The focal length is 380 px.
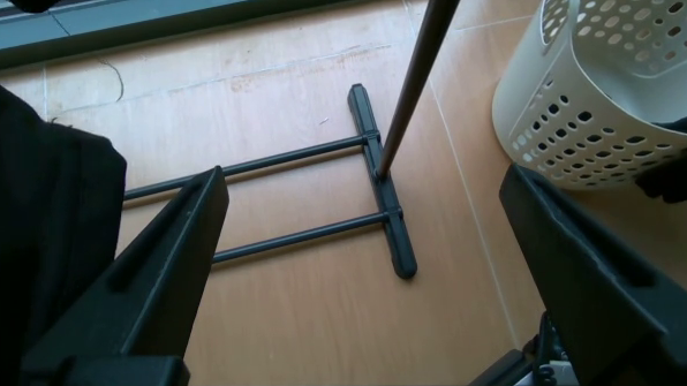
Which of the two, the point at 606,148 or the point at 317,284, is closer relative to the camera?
the point at 606,148

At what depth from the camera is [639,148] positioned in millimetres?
501

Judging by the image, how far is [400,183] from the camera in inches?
30.13

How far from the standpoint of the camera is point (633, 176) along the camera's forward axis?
0.59 m

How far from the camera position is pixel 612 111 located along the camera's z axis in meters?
0.47

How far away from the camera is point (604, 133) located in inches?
20.10

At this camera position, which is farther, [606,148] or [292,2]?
[292,2]

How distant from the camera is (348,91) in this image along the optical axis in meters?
0.82

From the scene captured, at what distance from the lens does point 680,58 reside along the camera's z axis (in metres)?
0.71

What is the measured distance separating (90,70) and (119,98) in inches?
4.07

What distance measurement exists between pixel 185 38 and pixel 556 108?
2.532 feet

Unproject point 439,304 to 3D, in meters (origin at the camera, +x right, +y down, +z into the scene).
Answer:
(0.180, 0.210, 0.705)

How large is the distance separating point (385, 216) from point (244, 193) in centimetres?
28.3

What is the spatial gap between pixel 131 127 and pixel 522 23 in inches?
35.60

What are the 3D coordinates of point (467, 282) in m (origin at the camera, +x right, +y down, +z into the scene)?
(0.235, 0.172, 0.716)

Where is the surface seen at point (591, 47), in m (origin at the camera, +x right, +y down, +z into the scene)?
(0.513, -0.301, 0.779)

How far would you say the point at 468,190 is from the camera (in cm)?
76.4

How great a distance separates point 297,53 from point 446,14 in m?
0.61

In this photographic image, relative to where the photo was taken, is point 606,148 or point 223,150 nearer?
point 606,148

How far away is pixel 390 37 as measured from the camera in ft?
2.81

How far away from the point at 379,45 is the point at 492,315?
615mm
